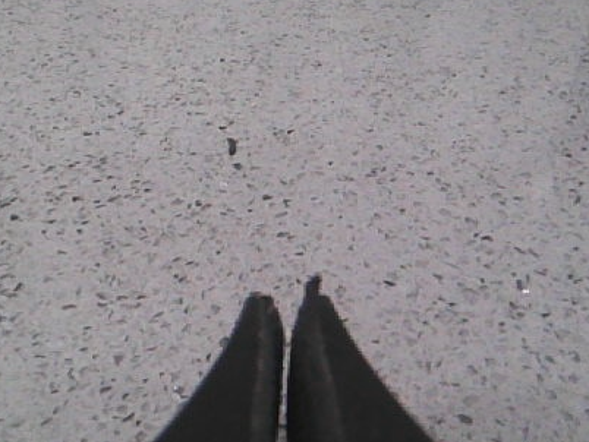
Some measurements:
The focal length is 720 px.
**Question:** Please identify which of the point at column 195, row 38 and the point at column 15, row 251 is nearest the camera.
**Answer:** the point at column 15, row 251

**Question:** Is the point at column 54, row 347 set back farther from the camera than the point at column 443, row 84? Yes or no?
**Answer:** no

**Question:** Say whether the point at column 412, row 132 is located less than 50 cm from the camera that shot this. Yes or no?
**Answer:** yes

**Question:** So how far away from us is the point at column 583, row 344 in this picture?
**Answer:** about 17.5 cm

